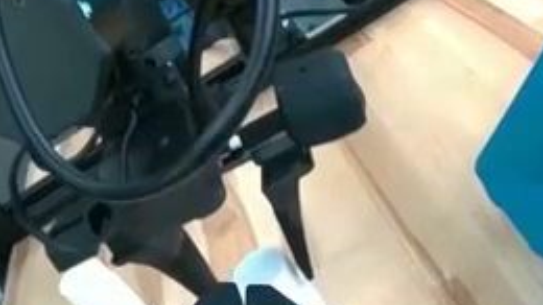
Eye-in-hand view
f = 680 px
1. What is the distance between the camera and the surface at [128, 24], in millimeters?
It's roughly 299 mm from the lens.
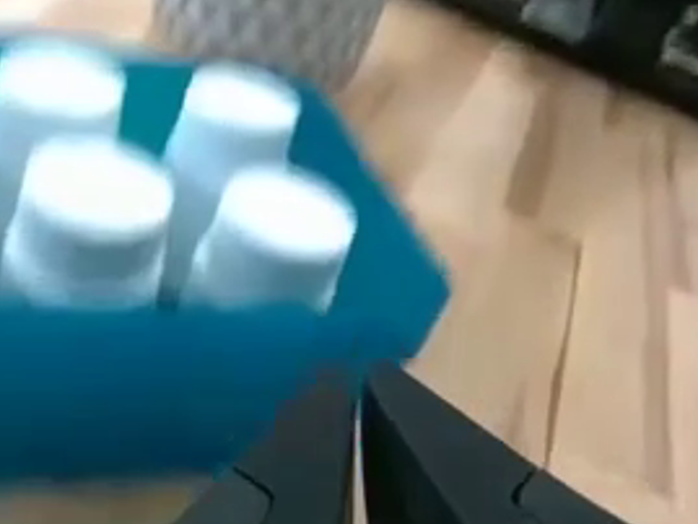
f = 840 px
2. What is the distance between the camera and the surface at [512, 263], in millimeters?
It's roughly 380 mm from the lens.
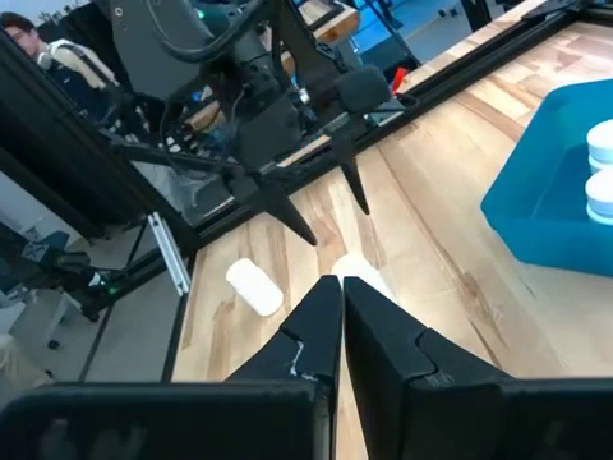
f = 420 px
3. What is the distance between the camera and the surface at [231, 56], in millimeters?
It's roughly 312 mm from the lens.
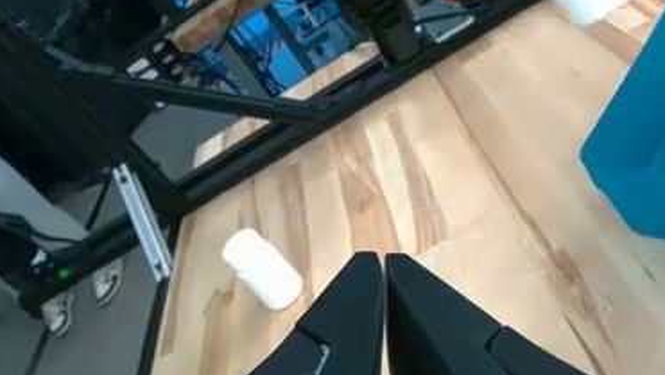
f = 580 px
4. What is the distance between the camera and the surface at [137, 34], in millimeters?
It's roughly 2068 mm from the lens.
